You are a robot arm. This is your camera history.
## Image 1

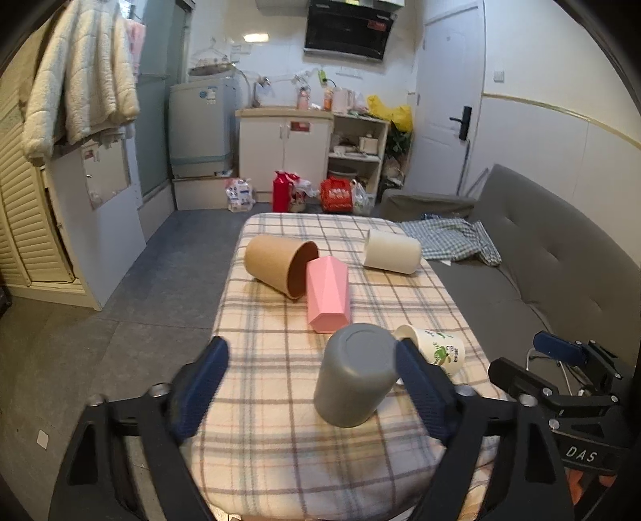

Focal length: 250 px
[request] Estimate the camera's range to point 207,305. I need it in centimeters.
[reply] 104.1 centimetres.
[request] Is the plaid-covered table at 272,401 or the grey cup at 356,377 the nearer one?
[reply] The grey cup.
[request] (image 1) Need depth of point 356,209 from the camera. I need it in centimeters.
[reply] 190.8 centimetres.
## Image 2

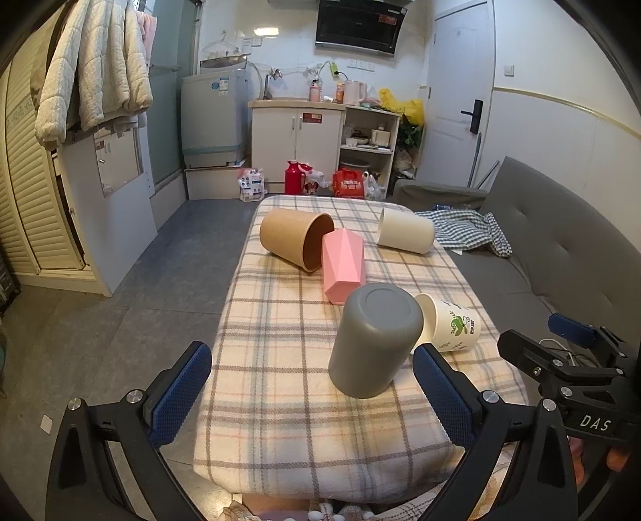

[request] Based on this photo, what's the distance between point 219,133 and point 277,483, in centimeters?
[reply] 199.2 centimetres.
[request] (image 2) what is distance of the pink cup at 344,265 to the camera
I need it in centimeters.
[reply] 30.8 centimetres.
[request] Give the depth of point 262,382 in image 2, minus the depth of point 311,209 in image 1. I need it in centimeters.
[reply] -169.3 centimetres.
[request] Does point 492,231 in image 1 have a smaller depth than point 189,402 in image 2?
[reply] No.
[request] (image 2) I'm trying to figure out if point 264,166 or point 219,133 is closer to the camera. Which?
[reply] Point 219,133.
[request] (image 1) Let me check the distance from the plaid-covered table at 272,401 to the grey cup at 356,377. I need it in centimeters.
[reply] 11.9 centimetres.
